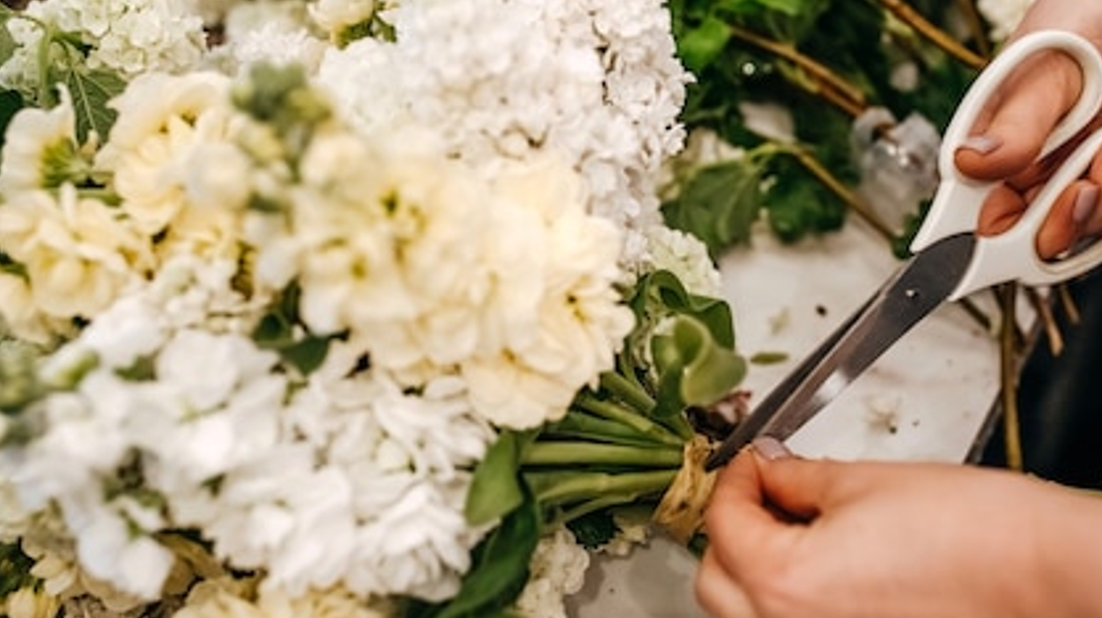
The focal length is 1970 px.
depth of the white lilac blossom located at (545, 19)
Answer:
0.533m.
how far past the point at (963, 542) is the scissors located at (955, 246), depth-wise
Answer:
0.098m.
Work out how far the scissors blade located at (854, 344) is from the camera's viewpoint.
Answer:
0.558m.
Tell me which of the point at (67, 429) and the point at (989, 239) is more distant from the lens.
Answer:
The point at (989, 239).
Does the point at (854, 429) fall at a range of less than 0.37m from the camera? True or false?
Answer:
False.
